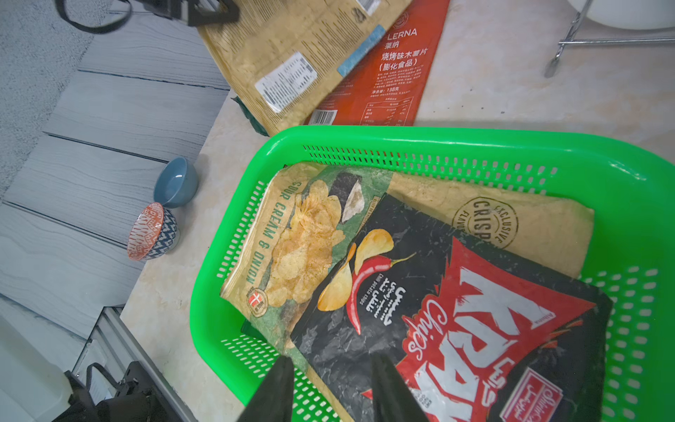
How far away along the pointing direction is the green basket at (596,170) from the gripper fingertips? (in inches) About 3.4 in along the axis.
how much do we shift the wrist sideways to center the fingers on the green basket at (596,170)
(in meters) 0.165 m right, approximately.
